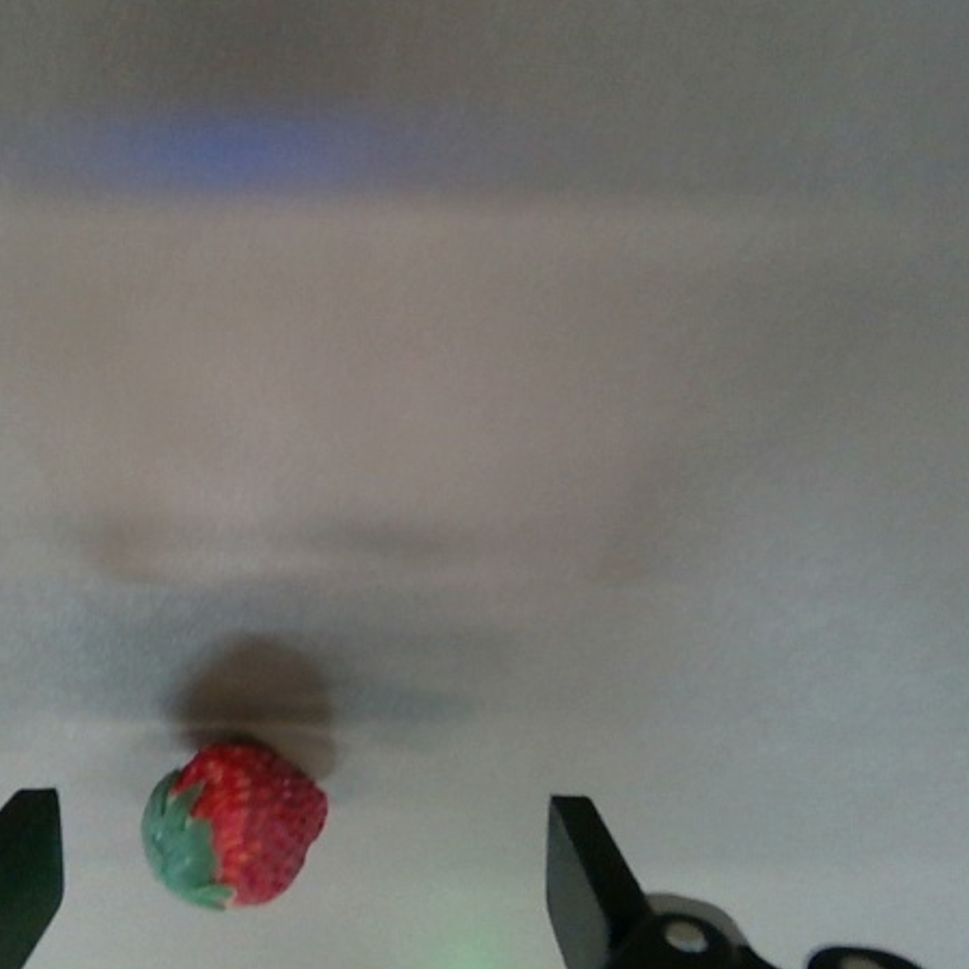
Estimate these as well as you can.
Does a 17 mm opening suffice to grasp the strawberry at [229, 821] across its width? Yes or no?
No.
